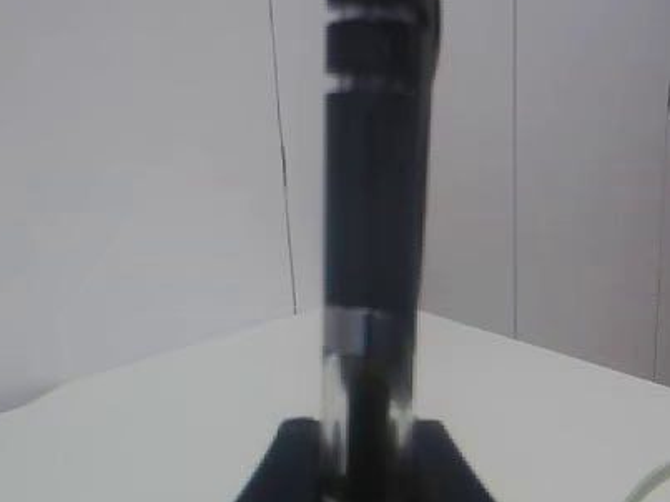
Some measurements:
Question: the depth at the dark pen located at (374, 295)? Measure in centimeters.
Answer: 8.6 cm

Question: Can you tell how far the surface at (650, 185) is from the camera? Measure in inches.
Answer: 53.9 in

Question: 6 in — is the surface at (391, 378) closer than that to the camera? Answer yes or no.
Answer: yes

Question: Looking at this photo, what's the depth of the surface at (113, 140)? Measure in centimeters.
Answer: 81.3 cm

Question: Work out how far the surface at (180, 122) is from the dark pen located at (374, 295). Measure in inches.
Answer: 31.3 in

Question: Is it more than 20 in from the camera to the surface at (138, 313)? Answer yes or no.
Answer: yes

